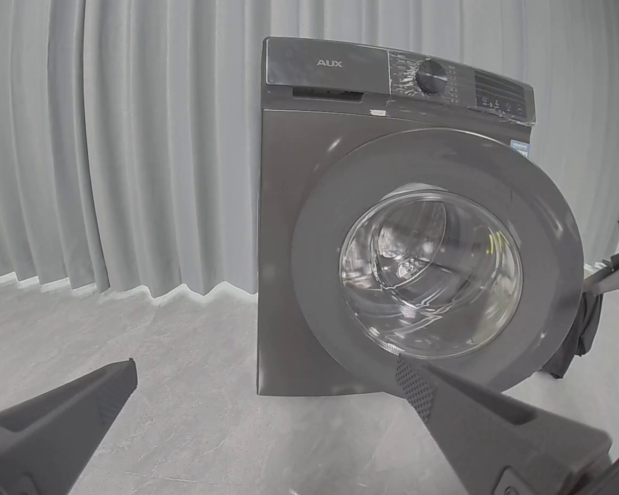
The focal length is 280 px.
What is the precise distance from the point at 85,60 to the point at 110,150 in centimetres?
34.7

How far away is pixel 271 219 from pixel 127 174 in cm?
74.5

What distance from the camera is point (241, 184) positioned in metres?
0.975

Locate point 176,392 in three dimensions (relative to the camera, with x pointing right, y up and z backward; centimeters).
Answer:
(-35.7, -41.9, -68.1)

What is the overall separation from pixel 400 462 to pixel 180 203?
105.7 cm

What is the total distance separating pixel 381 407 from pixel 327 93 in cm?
78.7

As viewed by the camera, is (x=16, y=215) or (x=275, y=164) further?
(x=16, y=215)

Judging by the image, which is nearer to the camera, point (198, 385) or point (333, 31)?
point (198, 385)

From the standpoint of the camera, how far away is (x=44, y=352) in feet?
2.145

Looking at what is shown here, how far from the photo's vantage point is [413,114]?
46.0 cm

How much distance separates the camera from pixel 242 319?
1.026m

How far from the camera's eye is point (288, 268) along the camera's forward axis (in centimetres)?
54.9

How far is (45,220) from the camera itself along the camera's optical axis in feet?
2.821

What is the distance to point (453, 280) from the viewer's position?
2.074 ft

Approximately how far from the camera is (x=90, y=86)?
67.5cm

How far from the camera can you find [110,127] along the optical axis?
785 millimetres

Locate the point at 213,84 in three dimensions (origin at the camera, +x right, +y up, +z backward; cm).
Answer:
(-32.2, 57.1, -83.8)

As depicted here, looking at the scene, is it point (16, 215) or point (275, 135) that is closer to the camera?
point (275, 135)

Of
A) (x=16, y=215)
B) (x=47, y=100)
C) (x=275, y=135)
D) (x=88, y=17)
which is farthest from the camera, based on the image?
(x=16, y=215)

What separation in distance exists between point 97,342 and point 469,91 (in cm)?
125.0

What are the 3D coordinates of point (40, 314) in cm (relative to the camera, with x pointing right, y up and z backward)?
(-106.5, -30.5, -79.6)

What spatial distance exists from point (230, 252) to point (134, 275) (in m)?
0.442

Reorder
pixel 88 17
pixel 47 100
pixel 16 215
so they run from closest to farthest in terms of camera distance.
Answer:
pixel 88 17 < pixel 47 100 < pixel 16 215
